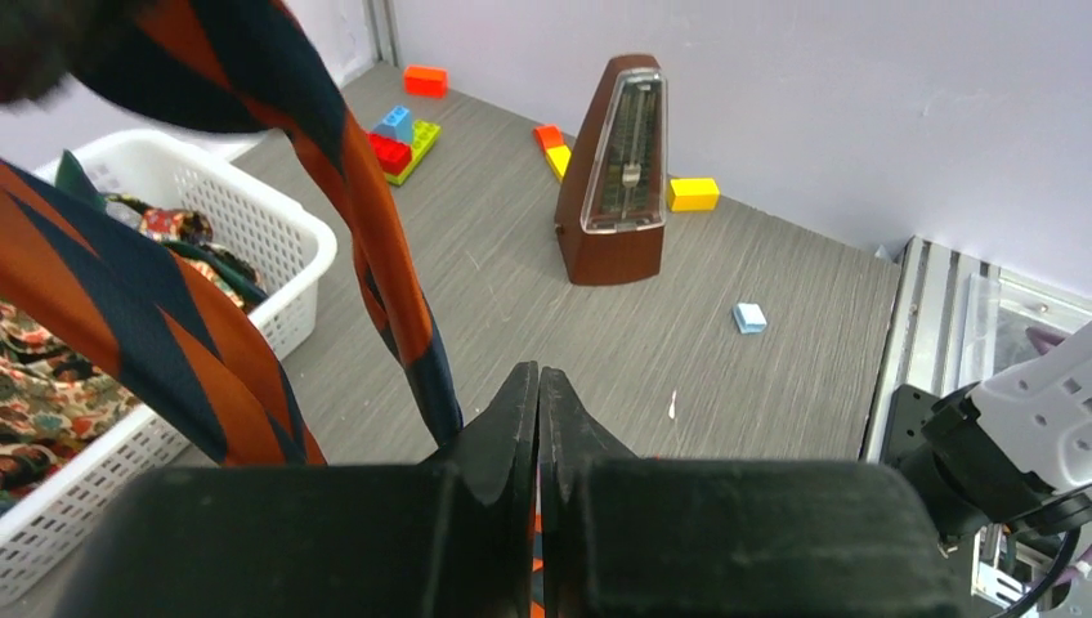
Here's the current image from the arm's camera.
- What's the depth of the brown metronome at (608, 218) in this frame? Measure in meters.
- Around 0.502 m.
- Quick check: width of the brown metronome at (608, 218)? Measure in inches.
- Around 3.7 in.
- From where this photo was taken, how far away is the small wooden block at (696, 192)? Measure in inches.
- Around 24.0 in.
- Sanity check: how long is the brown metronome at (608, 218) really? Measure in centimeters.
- Around 20.5 cm.
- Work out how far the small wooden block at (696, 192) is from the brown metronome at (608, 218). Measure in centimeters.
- Around 15.9 cm.
